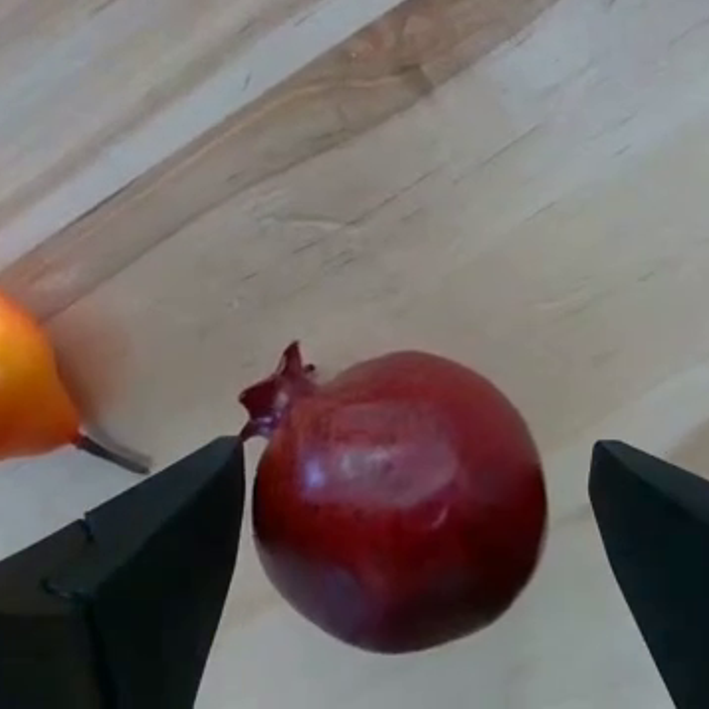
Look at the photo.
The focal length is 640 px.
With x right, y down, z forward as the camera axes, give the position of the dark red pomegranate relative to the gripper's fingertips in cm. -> [-0.4, 0.0, -2.0]
